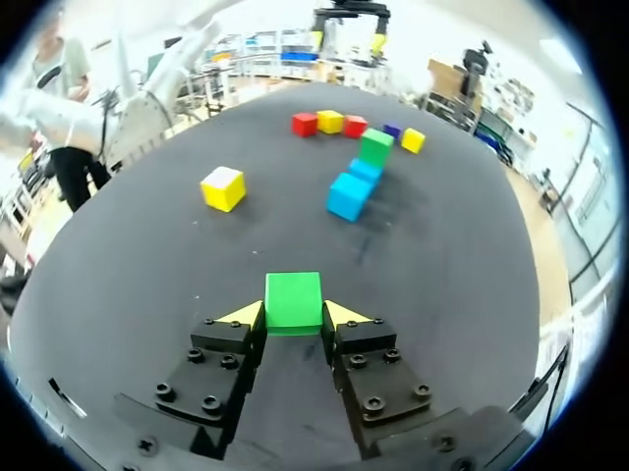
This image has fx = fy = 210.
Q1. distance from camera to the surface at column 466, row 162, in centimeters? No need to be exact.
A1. The camera is 32cm from the surface at column 466, row 162.

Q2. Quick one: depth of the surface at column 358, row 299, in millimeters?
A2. Roughly 147mm from the viewpoint.

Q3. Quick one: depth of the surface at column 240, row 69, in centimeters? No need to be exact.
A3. 391cm from the camera.

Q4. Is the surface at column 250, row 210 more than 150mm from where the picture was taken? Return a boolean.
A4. True

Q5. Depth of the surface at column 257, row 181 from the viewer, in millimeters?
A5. Its depth is about 229mm.

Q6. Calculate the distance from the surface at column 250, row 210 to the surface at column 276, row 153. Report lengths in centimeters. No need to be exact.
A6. Around 11cm.

